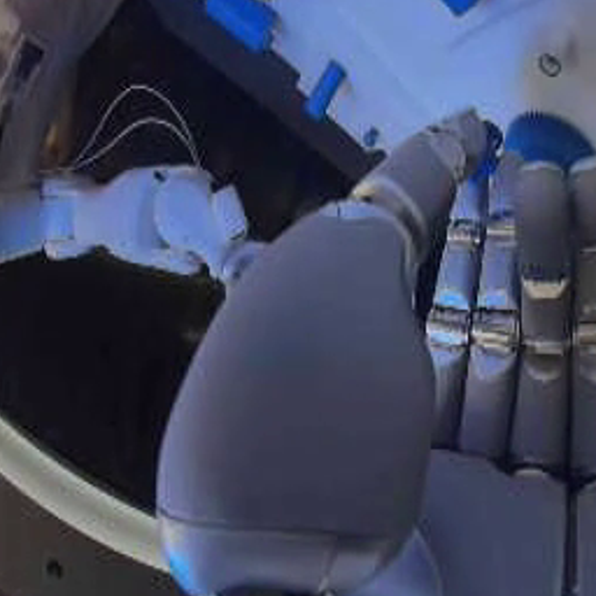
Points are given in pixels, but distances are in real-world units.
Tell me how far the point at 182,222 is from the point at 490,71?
0.374m

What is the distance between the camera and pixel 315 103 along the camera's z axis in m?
0.223

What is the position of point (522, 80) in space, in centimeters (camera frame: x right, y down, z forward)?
(10.6, -8.7, 11.1)

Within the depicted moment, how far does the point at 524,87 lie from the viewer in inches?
4.47

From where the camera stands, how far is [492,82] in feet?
0.425

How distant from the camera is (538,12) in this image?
74 mm

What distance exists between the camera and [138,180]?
42.6cm

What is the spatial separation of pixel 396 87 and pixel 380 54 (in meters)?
0.030

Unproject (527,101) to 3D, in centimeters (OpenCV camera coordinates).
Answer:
(11.6, -8.4, 12.0)

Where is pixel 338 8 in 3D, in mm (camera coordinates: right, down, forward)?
(17, -150, 171)

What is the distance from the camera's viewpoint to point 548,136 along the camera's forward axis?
0.117 m

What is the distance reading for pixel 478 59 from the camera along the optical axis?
123mm

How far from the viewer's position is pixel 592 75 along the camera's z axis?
75 mm

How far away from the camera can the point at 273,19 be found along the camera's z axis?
0.779ft
